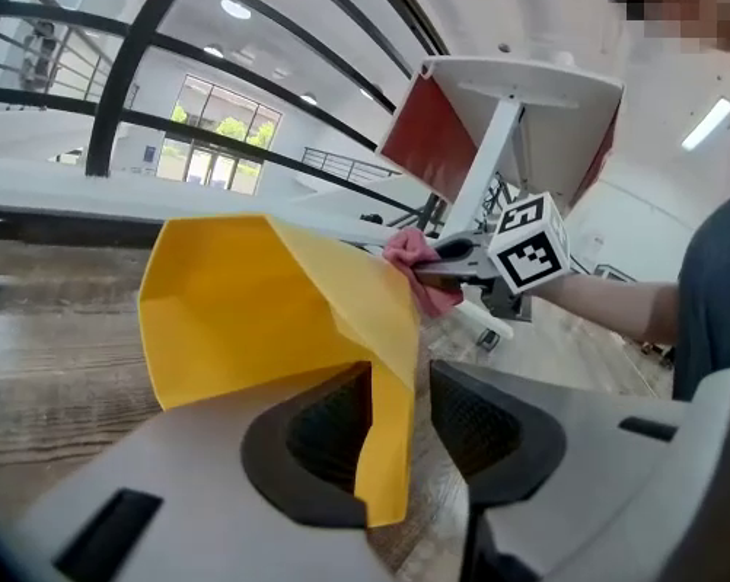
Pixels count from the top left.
* **more distant of the surface at column 353, row 201 / the surface at column 499, row 66:** surface at column 353, row 201
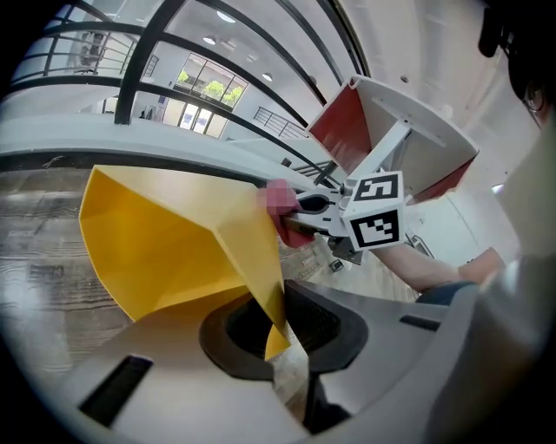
* **more distant of the surface at column 340, row 149 / the surface at column 286, row 153:** surface at column 286, row 153
